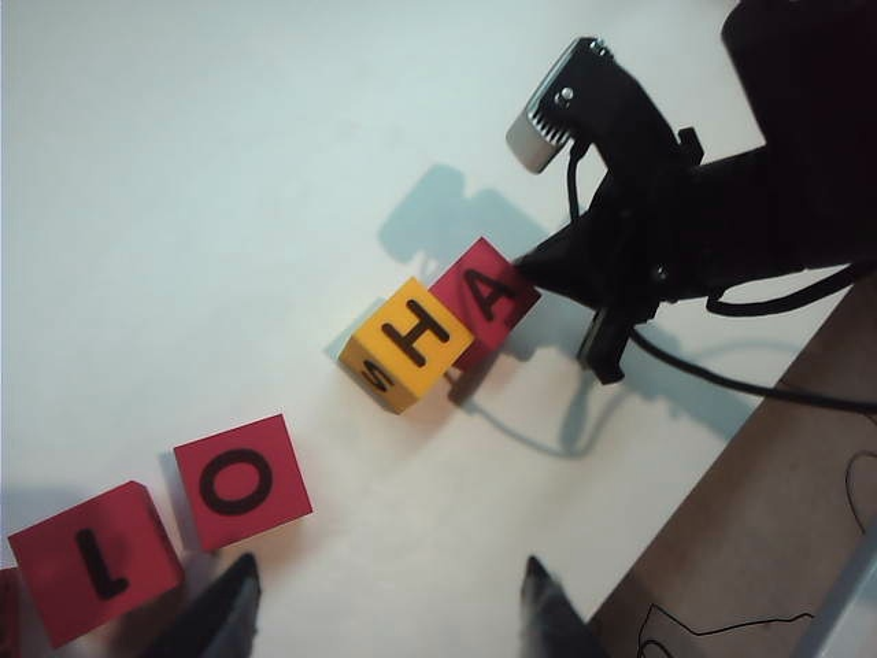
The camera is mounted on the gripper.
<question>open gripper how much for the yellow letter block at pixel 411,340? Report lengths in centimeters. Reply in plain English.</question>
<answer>Around 4.8 cm, I'd say.</answer>
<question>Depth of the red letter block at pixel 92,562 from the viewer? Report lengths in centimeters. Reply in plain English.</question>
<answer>26.3 cm, roughly.</answer>
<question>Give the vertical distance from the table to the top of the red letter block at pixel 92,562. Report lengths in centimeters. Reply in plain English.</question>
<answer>Its top is 5.1 cm up.</answer>
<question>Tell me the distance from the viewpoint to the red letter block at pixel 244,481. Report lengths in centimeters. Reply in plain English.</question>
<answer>Its depth is about 29.0 cm.</answer>
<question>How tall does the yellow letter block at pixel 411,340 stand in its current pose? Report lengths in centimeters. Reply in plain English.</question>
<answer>Its top is 6.0 cm up.</answer>
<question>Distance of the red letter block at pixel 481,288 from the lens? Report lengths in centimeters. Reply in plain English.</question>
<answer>Somewhere near 35.8 cm.</answer>
